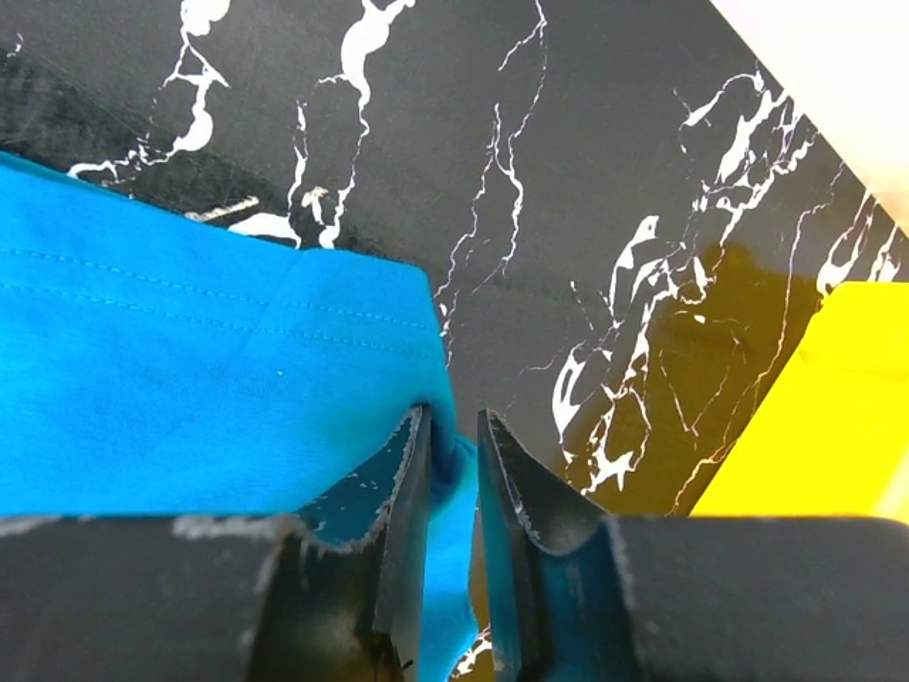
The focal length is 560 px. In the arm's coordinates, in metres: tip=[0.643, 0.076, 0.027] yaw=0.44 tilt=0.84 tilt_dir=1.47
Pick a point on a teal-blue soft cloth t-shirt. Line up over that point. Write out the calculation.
Teal-blue soft cloth t-shirt: pixel (193, 368)
Going straight down, the gripper lands at: (445, 415)
Error right in the picture ≈ -0.061 m
Error up in the picture ≈ 0.019 m
Picture right, in the arm's axes = (cos(yaw), sin(yaw)) = (cos(0.44), sin(0.44)) = (0.905, 0.426)
Picture up, in the arm's axes = (-sin(yaw), cos(yaw)) = (-0.426, 0.905)
Move = error right · picture right + error up · picture up = -0.061 · (0.905, 0.426) + 0.019 · (-0.426, 0.905) = (-0.063, -0.009) m
Target = tip + move = (0.643, 0.076) + (-0.063, -0.009) = (0.580, 0.067) m
Length of the move = √((-0.063)² + (-0.009)²) = 0.064 m
Lined up already (within 0.02 m)? 0.064 ≥ 0.02, so no
